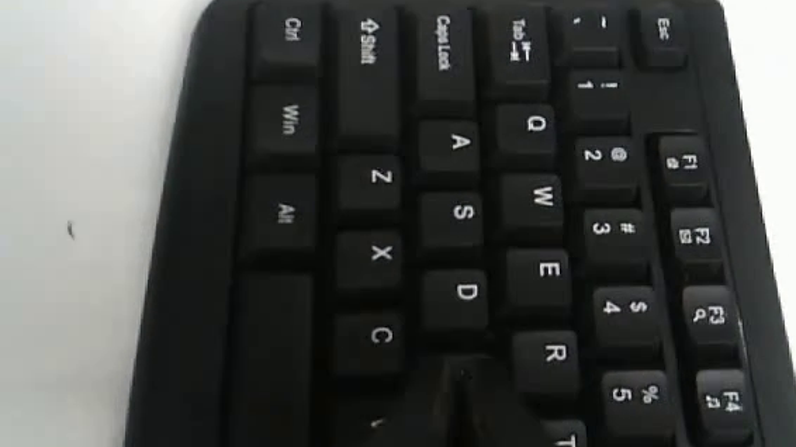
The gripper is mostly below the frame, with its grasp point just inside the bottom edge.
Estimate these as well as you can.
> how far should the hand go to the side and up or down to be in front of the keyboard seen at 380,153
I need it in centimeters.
1.7 to the left, 3.8 up
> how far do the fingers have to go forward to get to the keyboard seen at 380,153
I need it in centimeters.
6.1
